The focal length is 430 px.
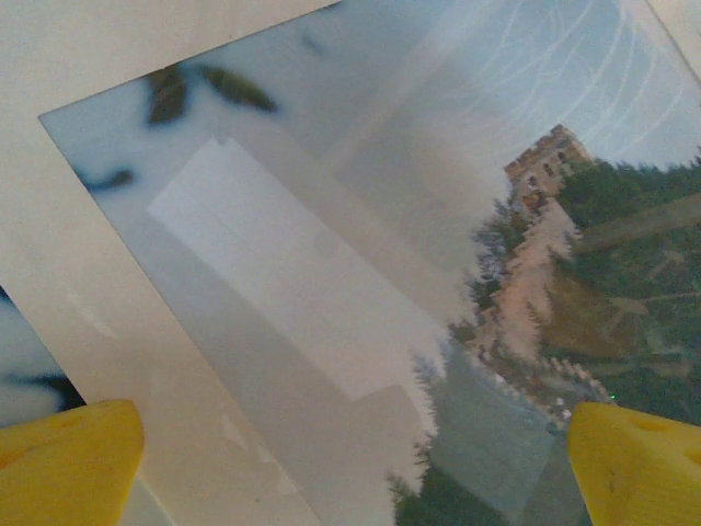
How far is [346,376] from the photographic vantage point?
0.12 m

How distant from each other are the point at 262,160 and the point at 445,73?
2.98 inches

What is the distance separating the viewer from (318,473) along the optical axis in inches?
4.34

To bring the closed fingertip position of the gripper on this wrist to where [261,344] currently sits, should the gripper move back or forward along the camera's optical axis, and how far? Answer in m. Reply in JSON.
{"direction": "forward", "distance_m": 0.018}

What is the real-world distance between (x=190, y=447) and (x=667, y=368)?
167mm

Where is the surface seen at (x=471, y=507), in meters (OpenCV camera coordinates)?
(0.035, 0.069, 0.122)

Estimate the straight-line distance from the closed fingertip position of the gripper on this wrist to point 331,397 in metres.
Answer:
0.02

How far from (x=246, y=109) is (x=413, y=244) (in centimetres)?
6.3

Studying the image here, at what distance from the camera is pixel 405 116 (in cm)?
14.2

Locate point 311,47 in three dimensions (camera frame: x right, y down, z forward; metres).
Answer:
(-0.012, -0.068, 0.135)

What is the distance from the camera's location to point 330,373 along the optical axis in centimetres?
11.7

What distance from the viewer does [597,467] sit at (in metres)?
0.09

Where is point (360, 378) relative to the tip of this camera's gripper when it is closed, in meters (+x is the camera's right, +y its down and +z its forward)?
(0.002, -0.003, 0.025)

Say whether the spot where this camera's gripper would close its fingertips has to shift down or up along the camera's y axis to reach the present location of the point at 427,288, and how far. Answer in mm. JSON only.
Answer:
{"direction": "up", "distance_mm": 27}

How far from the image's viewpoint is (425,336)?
129 millimetres

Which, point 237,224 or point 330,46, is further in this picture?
point 330,46

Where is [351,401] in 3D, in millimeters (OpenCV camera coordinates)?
(1, 37, 117)

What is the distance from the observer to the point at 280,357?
0.11m

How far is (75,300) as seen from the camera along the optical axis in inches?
3.91

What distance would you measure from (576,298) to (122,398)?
5.65 inches

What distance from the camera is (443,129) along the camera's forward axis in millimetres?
146

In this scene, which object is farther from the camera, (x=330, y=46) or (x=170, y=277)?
(x=330, y=46)

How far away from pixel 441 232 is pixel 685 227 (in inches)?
4.73

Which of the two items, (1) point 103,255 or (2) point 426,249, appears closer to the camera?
(1) point 103,255

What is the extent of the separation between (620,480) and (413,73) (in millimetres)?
128
